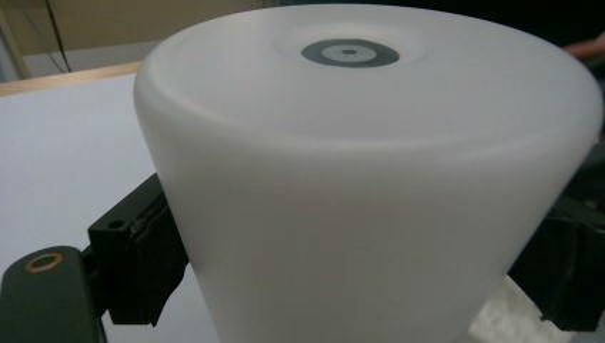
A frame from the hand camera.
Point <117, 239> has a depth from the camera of 6.5 centimeters.
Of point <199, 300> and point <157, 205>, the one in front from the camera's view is point <157, 205>.
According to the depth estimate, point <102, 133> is 26.6 centimeters from the camera.
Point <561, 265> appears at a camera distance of 7.0 centimeters.
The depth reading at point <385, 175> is 4.2 centimeters.
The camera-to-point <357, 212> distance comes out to 4.4 centimeters.
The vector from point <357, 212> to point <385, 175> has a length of 0.7 centimeters.
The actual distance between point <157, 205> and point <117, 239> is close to 1.2 centimeters.
